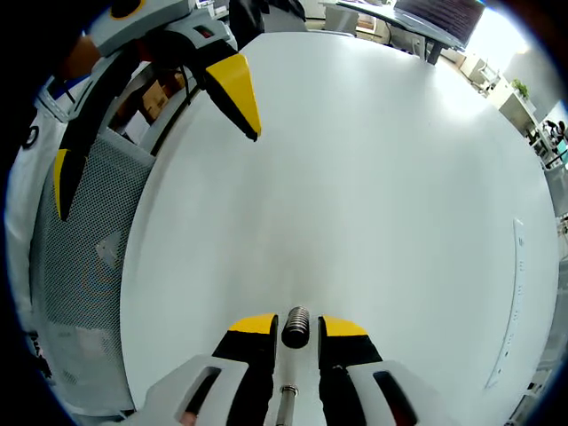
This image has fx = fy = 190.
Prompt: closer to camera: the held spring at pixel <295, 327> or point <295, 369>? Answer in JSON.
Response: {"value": "held spring at pixel <295, 327>"}

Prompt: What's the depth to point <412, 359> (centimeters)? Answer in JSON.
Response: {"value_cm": 12.5}

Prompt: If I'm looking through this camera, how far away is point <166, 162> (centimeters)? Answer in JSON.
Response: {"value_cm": 19.4}

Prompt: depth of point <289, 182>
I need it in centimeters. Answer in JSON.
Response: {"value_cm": 17.5}

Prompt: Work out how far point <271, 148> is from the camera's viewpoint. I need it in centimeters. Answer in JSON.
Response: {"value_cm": 18.6}

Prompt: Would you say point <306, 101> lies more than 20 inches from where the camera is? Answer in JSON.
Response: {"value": false}

